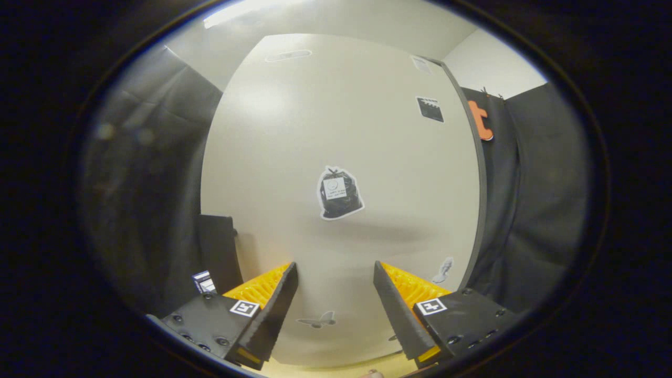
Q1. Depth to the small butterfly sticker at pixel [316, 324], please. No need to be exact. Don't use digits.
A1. five inches

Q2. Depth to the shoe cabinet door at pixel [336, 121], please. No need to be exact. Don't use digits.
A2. six inches

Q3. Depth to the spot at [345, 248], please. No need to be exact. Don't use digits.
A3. five inches

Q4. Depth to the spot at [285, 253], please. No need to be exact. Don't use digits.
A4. five inches

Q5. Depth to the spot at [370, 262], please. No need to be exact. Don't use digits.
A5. six inches

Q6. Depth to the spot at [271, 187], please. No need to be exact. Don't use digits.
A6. five inches

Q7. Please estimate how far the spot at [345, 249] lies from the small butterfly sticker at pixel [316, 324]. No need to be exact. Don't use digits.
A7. four inches

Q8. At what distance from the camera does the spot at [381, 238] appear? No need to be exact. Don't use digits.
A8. six inches

